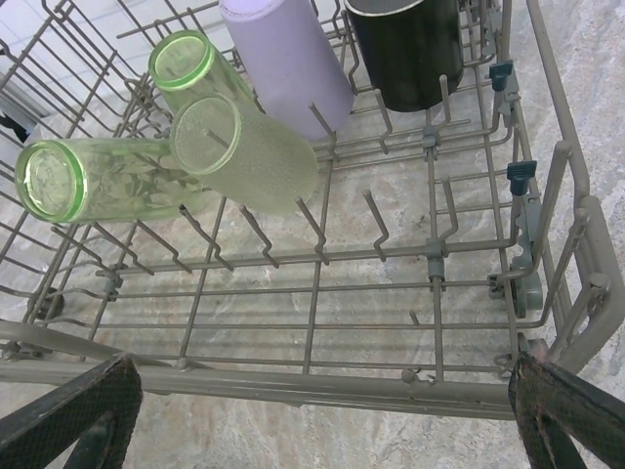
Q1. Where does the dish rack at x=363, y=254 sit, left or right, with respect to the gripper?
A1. right

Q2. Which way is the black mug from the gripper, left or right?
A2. right

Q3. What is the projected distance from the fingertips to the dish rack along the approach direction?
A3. approx. 19.9 cm

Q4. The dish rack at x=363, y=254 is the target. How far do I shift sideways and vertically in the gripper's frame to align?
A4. right 3.3 cm and down 7.5 cm

